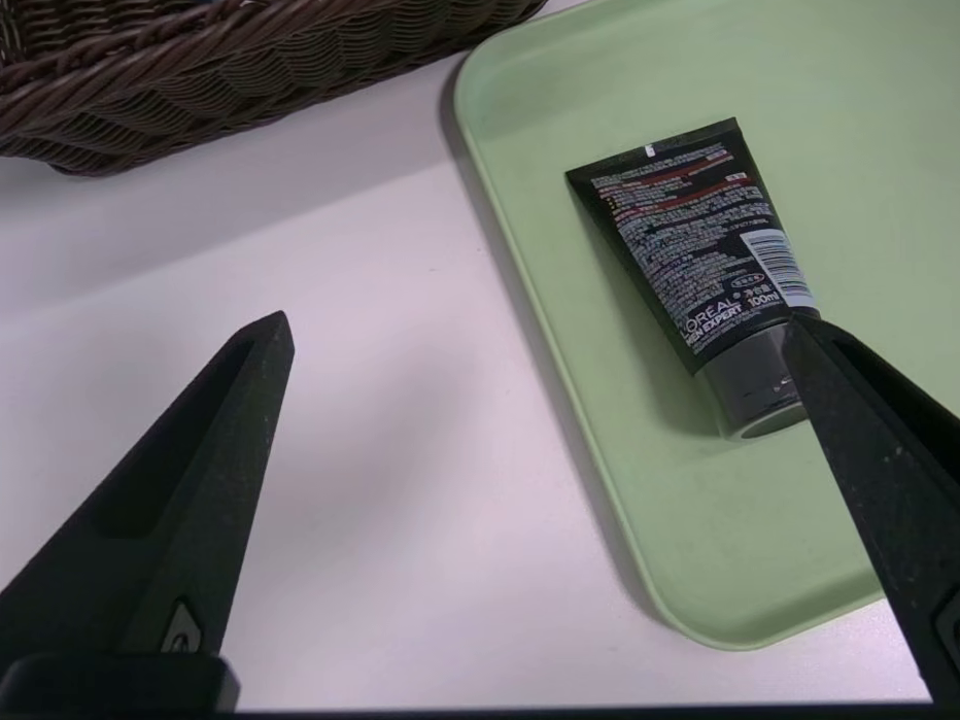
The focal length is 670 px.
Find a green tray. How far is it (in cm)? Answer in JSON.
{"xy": [936, 98], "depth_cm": 28.7}
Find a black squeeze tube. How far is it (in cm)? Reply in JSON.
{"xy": [676, 196], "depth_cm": 26.8}
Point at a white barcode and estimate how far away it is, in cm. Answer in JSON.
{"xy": [766, 242], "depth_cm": 24.3}
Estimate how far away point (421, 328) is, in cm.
27.9
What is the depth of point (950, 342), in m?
0.266
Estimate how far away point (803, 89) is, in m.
0.291
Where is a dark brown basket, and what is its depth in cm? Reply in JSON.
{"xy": [80, 74], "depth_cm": 19.5}
